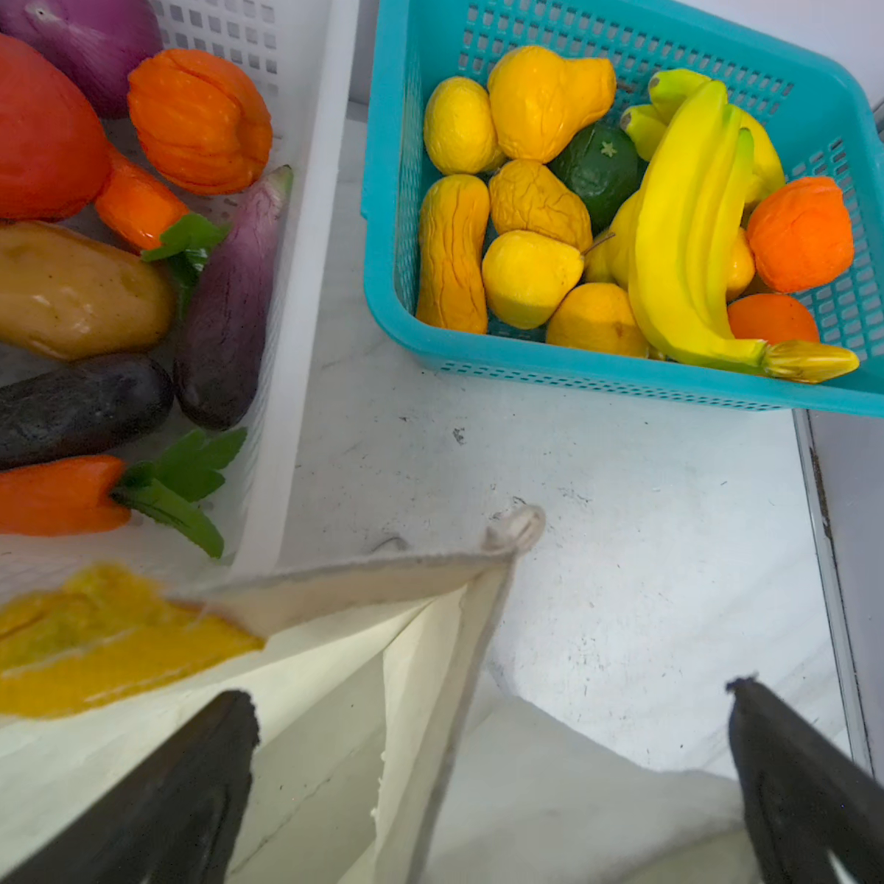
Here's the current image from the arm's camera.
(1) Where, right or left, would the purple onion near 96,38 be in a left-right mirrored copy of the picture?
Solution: right
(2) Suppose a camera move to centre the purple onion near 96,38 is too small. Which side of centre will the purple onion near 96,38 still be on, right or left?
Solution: left
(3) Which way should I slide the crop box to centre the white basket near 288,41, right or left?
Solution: left
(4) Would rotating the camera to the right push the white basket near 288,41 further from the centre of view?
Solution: yes
